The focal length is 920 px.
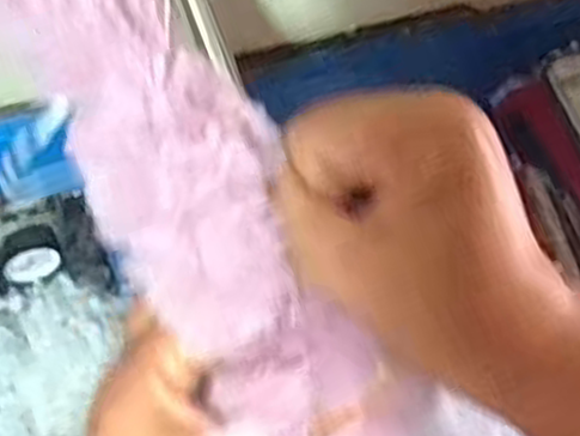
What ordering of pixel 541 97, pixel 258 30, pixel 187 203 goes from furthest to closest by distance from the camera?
pixel 541 97
pixel 258 30
pixel 187 203

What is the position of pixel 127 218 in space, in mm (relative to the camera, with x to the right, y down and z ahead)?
(-46, 0, 257)

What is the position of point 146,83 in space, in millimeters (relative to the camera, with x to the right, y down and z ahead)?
(-41, -39, 260)

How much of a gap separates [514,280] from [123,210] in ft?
0.381

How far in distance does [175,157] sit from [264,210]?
0.100 feet

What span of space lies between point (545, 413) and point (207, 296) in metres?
0.111

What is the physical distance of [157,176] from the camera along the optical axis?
0.836ft

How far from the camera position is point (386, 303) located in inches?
10.69

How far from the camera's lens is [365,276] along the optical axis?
0.268m

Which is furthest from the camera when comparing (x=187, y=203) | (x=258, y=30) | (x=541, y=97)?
(x=541, y=97)

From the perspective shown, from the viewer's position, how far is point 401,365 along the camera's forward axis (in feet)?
0.922

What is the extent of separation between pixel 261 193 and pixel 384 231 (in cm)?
3.7

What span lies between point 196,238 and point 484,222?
84mm

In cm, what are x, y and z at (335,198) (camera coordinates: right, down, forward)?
(1.3, -0.6, 27.5)

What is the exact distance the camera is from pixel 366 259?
0.268m

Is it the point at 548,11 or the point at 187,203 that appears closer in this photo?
the point at 187,203

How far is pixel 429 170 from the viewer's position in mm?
267

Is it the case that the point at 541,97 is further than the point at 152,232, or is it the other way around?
the point at 541,97

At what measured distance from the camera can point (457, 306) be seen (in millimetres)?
274

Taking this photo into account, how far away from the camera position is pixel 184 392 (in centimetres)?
27.6

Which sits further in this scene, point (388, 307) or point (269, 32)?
point (269, 32)

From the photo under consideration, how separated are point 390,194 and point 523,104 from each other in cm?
39.8

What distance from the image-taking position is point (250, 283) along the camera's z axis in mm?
258
